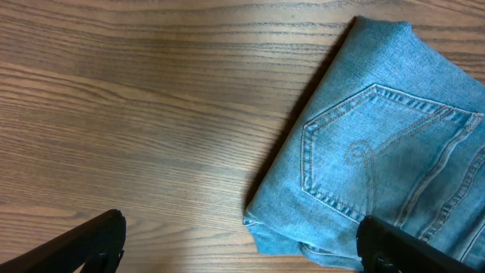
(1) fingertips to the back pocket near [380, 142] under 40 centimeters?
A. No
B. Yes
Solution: B.
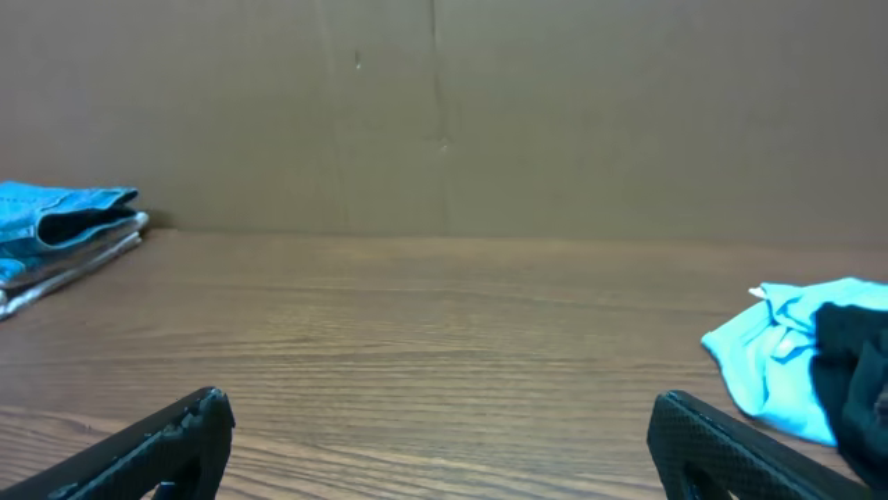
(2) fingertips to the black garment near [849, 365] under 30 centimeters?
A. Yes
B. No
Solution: B.
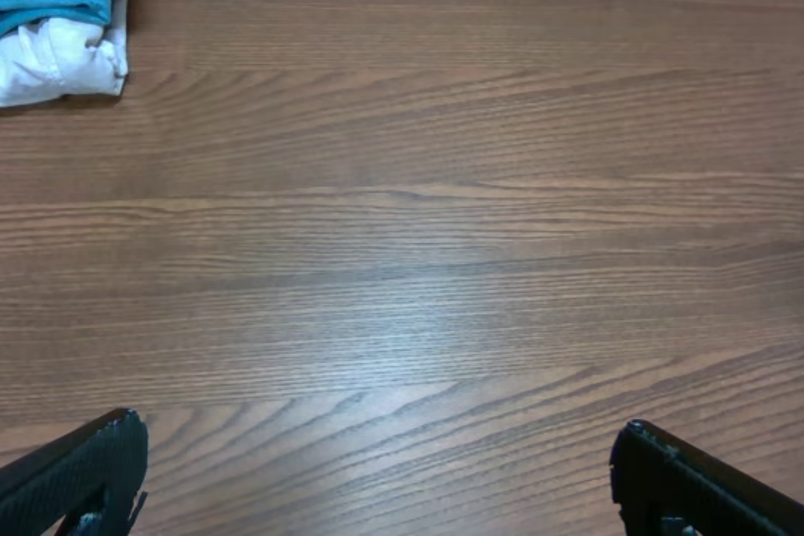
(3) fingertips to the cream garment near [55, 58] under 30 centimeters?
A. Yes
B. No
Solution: B.
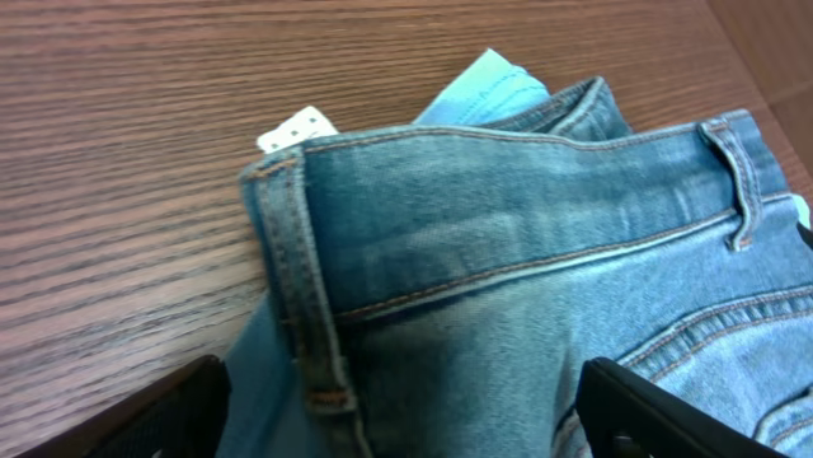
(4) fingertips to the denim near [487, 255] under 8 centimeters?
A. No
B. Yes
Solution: B.
